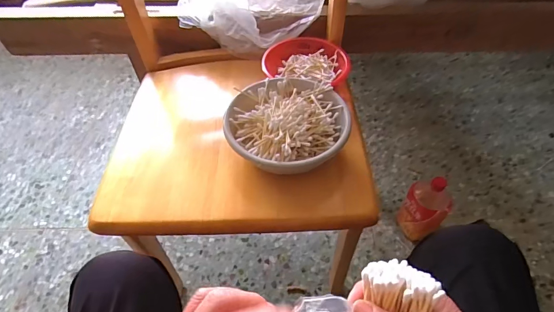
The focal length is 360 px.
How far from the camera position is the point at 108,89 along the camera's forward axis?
1.37 metres

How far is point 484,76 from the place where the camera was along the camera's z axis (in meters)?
1.32

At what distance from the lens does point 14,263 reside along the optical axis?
0.94 m

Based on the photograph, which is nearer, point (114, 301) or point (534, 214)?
point (114, 301)

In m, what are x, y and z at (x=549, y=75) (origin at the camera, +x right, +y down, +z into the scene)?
(0.995, -0.293, 1.331)

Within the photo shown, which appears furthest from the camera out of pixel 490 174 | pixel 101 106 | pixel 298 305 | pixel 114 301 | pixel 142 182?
pixel 101 106

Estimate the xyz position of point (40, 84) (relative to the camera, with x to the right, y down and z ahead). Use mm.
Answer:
(-910, -273, 1401)

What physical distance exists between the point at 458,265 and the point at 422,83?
3.413 feet

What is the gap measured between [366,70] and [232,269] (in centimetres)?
88.7

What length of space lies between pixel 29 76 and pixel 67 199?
0.68 metres

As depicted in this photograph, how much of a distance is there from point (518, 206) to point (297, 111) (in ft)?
2.70

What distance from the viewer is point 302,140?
54.0 cm

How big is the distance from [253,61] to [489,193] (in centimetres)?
75.9

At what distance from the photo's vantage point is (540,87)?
130.2 cm

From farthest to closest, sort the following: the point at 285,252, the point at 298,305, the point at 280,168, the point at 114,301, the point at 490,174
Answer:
the point at 490,174 → the point at 285,252 → the point at 280,168 → the point at 114,301 → the point at 298,305

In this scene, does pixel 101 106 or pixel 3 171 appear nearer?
pixel 3 171

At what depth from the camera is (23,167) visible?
1.15 meters

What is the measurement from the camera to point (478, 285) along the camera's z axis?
37.7 cm

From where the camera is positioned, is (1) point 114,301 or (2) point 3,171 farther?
(2) point 3,171

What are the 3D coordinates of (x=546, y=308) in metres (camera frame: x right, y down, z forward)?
(0.628, 0.356, 0.849)

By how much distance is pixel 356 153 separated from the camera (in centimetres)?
60.3

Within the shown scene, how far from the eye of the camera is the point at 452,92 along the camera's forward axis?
50.29 inches

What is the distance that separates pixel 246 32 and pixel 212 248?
55.1 cm
